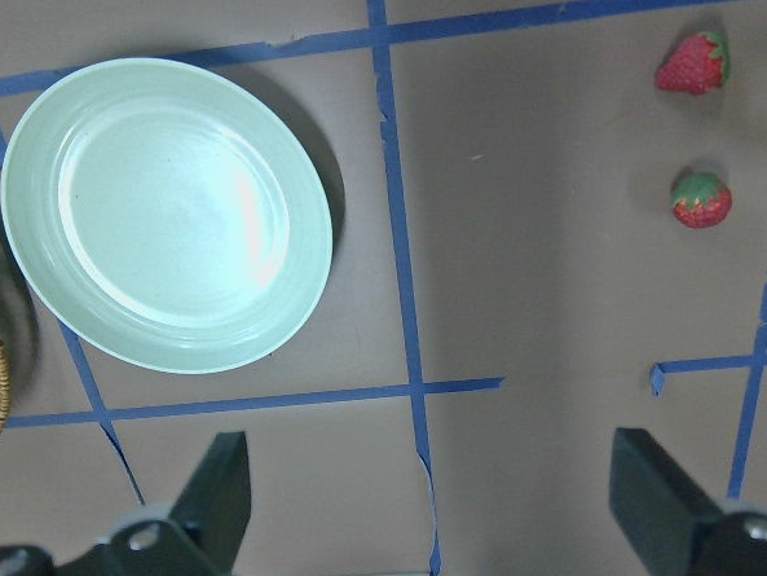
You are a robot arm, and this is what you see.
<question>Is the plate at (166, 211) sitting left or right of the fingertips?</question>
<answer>left</answer>
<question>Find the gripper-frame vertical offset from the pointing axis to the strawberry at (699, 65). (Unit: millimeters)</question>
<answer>up: 124</answer>
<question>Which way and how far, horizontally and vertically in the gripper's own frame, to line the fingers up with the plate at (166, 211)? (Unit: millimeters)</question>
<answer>left: 152, up: 46</answer>
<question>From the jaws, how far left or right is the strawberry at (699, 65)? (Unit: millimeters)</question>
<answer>right: 145</answer>
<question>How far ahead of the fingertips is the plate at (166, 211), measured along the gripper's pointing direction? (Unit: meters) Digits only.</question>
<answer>0.225</answer>
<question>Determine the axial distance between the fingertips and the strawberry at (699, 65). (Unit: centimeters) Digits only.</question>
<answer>18.2</answer>
